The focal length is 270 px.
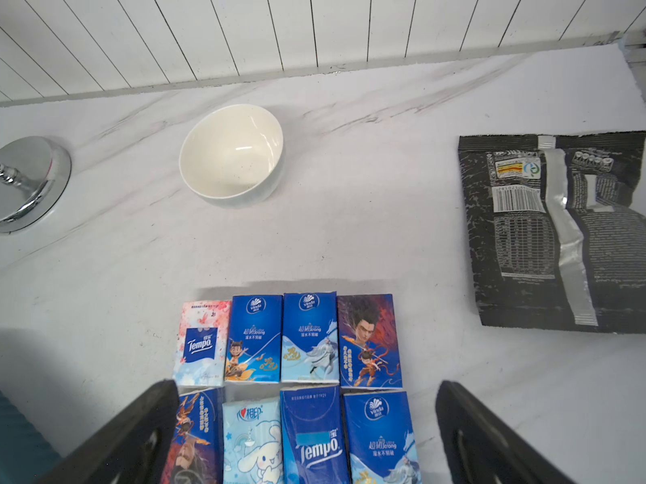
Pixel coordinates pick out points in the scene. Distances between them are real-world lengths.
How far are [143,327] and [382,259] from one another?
0.274 metres

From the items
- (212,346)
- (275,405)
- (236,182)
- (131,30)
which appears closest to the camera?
(275,405)

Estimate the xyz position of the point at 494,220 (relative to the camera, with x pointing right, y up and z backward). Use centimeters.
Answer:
(17.6, 2.1, -29.1)

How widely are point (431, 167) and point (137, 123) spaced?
44.6 cm

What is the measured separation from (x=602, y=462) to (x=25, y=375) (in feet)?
1.816

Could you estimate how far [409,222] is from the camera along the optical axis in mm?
311

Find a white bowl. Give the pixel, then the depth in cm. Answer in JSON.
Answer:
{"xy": [232, 154], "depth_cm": 35.5}

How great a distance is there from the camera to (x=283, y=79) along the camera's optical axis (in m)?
0.423

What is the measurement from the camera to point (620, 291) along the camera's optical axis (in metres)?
0.253

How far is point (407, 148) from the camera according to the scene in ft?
1.141

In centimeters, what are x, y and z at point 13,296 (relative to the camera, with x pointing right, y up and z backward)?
(-39.4, -6.5, -32.2)

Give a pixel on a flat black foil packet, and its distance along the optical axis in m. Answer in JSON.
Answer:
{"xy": [576, 234], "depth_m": 0.274}

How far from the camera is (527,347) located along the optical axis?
0.258 m

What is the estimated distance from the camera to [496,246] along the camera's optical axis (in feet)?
0.925

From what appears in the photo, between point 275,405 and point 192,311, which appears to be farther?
point 192,311

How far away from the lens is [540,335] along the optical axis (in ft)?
0.855

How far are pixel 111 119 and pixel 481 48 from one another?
57.7cm

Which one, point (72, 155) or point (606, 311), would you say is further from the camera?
point (72, 155)

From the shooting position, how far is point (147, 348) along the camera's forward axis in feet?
0.932
